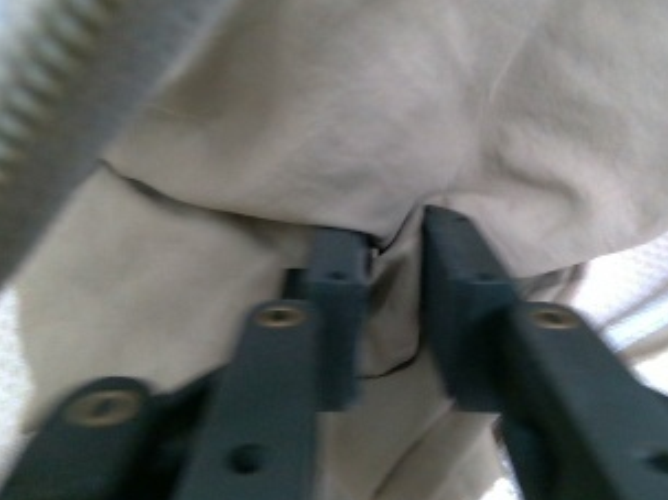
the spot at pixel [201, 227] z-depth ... 10.7 cm.
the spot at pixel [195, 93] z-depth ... 10.0 cm.
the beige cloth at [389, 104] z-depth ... 9.2 cm.
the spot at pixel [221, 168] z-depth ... 9.9 cm.
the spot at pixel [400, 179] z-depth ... 9.8 cm.
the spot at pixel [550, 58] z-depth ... 9.8 cm.
